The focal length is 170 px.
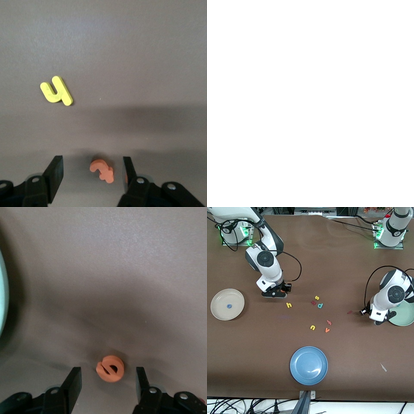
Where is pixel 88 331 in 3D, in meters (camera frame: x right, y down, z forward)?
(-0.014, 0.020, 0.161)

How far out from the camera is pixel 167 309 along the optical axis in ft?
0.484

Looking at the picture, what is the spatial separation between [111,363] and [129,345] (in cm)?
2.5

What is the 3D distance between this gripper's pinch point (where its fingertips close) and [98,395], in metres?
0.031

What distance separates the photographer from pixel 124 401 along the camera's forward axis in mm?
176

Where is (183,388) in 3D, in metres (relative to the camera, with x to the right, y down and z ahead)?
(0.083, 0.081, 0.164)

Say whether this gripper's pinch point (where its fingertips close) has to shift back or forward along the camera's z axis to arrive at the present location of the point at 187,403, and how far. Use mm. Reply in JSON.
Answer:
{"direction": "back", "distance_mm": 70}

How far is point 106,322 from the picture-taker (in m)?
0.157

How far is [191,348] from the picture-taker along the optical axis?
15.3cm

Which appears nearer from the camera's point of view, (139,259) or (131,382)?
(139,259)

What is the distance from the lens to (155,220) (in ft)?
0.434

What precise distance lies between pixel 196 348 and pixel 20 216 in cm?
19.5

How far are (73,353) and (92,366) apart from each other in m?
0.023

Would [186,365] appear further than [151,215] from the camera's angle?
Yes

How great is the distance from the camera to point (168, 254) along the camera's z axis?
13.7 centimetres

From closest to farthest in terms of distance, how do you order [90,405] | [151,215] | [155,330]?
[151,215], [155,330], [90,405]

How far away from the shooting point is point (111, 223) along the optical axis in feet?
0.449

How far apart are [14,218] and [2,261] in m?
0.041

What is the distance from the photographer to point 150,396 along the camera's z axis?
4.13 inches

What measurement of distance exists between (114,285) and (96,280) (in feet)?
0.053

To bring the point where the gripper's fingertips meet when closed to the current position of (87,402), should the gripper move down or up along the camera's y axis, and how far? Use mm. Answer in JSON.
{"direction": "down", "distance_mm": 36}

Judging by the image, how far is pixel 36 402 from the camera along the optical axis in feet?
0.371

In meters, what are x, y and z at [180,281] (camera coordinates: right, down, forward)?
(0.067, -0.025, 0.141)

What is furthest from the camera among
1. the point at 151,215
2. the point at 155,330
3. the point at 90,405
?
the point at 90,405

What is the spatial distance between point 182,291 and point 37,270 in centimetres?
13.0

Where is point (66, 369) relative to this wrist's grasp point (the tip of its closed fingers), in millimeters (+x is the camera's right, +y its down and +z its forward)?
(-43, -3, 10)
